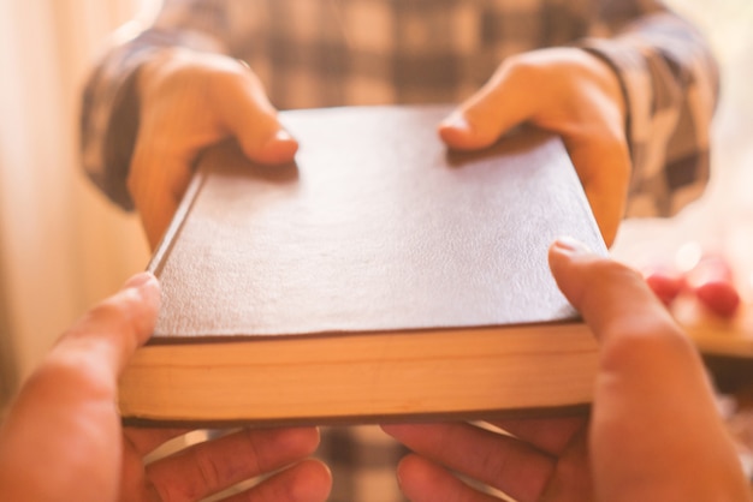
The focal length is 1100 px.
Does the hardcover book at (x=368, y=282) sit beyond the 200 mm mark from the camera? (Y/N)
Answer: Y
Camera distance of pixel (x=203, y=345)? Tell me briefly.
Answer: That's 325 mm.
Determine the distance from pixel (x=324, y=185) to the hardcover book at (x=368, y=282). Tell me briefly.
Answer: Roughly 73 mm.
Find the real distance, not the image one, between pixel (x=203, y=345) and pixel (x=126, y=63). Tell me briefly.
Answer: It comes to 213 mm.
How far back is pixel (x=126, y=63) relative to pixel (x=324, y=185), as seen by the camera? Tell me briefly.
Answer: Approximately 89 mm.
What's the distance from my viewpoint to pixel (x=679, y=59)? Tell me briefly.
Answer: I'd estimate 481 mm.
